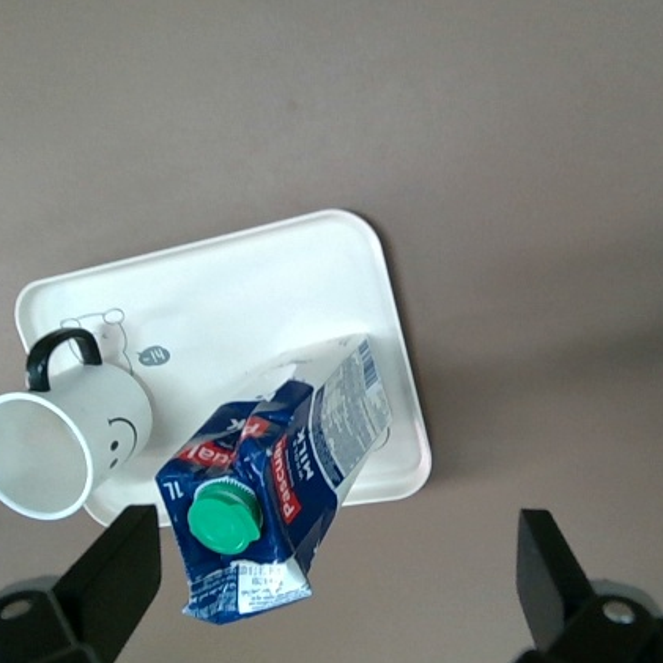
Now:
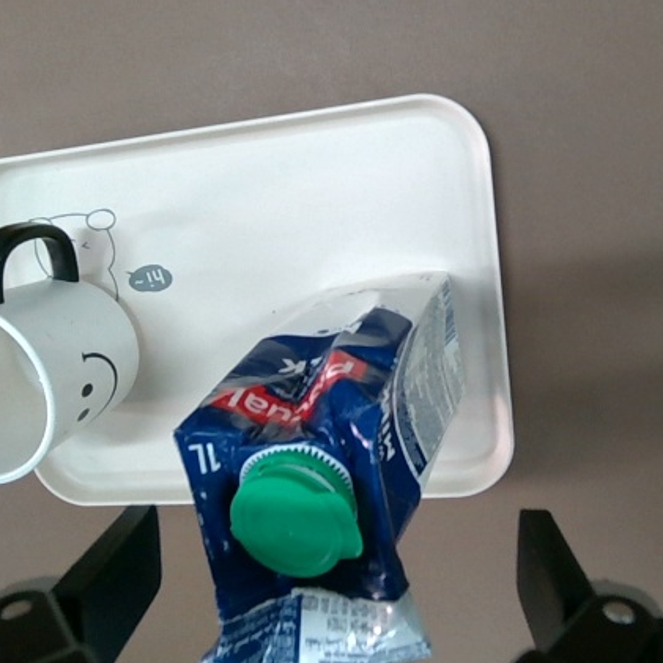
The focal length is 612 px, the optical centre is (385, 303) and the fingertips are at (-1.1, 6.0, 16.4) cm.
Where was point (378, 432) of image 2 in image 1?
[291, 463]
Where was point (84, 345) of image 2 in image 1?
[109, 413]
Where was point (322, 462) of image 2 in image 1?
[236, 487]
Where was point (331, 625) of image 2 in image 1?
[254, 582]
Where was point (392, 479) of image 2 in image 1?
[310, 491]
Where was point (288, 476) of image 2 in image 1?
[215, 497]
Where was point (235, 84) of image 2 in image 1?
[198, 211]
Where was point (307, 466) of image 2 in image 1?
[227, 490]
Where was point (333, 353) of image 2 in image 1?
[250, 418]
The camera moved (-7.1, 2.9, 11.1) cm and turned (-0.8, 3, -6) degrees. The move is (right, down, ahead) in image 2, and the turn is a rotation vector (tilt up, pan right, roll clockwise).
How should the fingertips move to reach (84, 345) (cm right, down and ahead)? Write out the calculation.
In image 1: (109, 413)
Lens distortion: small
Without the rotation = (109, 413) rotated by (0.8, -3, 6) degrees = (60, 375)
Shift in y = 375 - 345 = 30 px
Pixels from centre = 375 - 303 = 72 px
Depth = (focal length × move down - pixels from centre × move ahead) / shift = (612 × 2.9 - 72 × 11.1) / 30 = (1774.8 - 799.2) / 30 = 975.6 / 30 = 32.5 cm
Right of the camera ≈ -16.1 cm
Down from the camera ≈ 2.3 cm
Offset = (right, down, depth) - fingertips = (-16.1, 2.3, 32.5) - (-1.1, 6.0, 16.4) = (-15.0, -3.7, 16.1) cm
Would closing now pinch that exact spot? no
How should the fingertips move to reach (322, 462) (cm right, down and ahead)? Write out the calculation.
In image 1: (236, 487)
Lens distortion: small
Without the rotation = (236, 487) rotated by (0.8, -3, 6) degrees = (184, 462)
Shift in x = 184 - 322 = -138 px
Pixels from centre = 184 - 385 = -201 px
Depth = (focal length × move right - pixels from centre × move ahead) / shift = (612 × (-7.1) - (-201) × 11.1) / (-138) = (-4345.2 - (-2231.1)) / (-138) = -2114.1 / (-138) = 15.3 cm
Right of the camera = (x - centre x) × depth / focal length = (322 - 385) × 15.3 / 612 = -1.6 cm
Down from the camera = (y - centre y) × depth / focal length = (462 - 303) × 15.3 / 612 = 4.0 cm
Offset = (right, down, depth) - fingertips = (-1.6, 4.0, 15.3) - (-1.1, 6.0, 16.4) = (-0.5, -2.0, -1.1) cm
Would closing now pinch that exact spot? no
